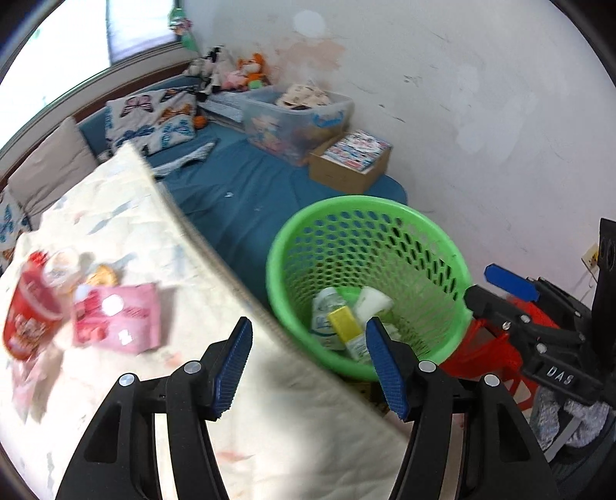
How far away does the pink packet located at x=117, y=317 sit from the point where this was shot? about 16 centimetres
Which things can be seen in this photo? In view are a round basket holding a few small items, a table with a patterned cover and packets on it, a blue padded seat or bed with cushions, a plastic bin, soft toys, a cardboard box and black gripper parts.
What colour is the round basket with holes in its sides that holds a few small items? The round basket is green.
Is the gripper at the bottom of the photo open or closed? It is open.
